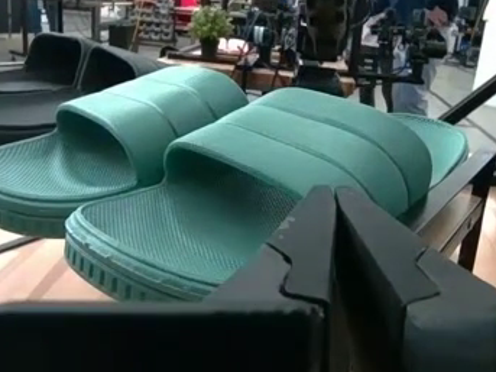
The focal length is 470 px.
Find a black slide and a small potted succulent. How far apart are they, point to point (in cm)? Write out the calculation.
Black slide: pixel (58, 52), depth ≈ 39.3 cm
Small potted succulent: pixel (210, 28), depth ≈ 203.9 cm
Difference across the image ≈ 41.4 cm
Depth difference = 203.9 - 39.3 = 164.6 cm
Straight-line distance = √(difference across the image² + depth difference²) = √(41.4² + 164.6²) = 169.7 cm
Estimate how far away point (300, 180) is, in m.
0.17
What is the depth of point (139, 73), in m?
0.34
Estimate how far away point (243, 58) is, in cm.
196.0
